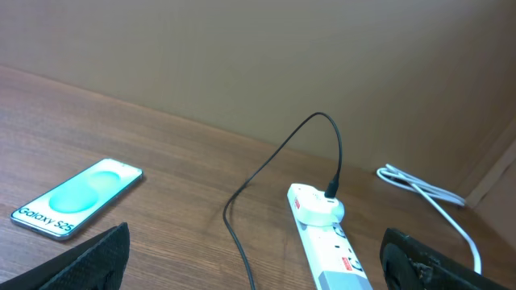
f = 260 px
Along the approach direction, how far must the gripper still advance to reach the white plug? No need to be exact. 22 cm
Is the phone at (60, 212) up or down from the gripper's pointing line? down
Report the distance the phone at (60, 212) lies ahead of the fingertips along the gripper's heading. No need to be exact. 16 cm
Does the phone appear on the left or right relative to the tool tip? left
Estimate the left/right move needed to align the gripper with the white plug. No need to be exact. 9 cm to the right
